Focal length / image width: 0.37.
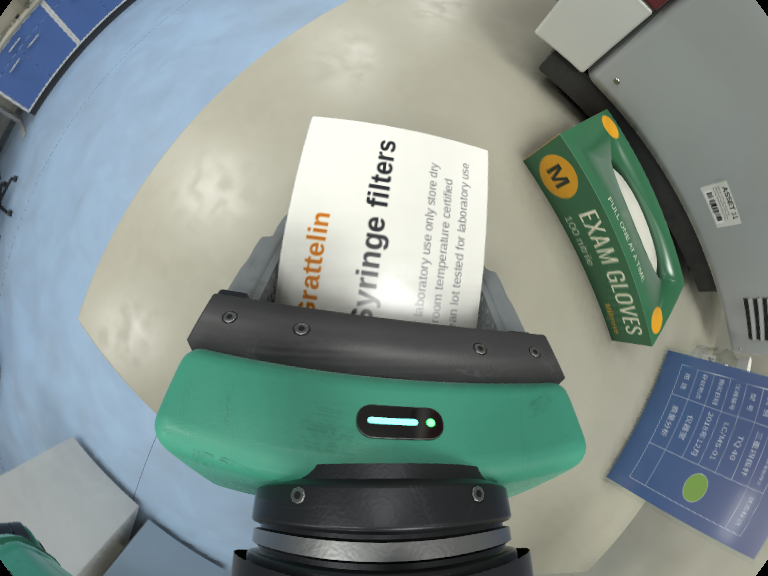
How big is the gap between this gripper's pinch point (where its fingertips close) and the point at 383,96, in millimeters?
172

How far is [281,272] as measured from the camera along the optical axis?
0.368 feet

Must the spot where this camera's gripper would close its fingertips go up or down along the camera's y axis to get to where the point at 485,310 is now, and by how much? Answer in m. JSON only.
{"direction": "down", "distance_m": 0.037}

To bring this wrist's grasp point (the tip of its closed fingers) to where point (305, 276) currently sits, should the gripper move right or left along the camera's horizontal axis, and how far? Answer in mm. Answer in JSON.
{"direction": "left", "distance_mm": 30}

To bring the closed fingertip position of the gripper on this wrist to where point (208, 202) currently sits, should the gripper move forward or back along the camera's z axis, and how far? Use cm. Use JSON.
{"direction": "forward", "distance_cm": 4.6}

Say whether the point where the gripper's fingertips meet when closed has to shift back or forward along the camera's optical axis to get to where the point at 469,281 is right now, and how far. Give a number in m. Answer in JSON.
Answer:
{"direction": "back", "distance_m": 0.040}

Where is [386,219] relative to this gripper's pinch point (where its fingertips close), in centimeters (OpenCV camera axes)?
(0.3, -0.2, -4.4)

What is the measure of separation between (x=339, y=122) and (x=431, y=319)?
0.10 metres

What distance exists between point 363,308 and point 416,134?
0.281 feet

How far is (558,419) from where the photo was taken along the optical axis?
0.06 meters

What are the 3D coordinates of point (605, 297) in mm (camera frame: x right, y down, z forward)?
(240, 10, 242)

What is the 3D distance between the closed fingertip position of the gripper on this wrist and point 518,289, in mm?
153

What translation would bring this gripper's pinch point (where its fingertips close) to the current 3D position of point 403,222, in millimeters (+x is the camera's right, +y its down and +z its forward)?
(11, -1, -43)

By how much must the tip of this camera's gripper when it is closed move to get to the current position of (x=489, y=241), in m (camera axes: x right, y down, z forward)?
(0.097, -0.014, 0.077)

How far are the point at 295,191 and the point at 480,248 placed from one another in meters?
0.09

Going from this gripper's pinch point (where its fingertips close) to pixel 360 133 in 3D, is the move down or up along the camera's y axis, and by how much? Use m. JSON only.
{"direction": "up", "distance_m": 0.044}

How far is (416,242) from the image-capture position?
0.12 metres

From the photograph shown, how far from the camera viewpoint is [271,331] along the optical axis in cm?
6.9

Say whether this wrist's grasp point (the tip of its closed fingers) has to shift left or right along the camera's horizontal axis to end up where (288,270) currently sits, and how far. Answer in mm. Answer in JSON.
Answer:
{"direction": "left", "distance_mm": 37}

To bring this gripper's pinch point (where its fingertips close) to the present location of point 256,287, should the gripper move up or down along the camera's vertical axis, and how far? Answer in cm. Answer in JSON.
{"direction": "down", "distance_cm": 2.7}
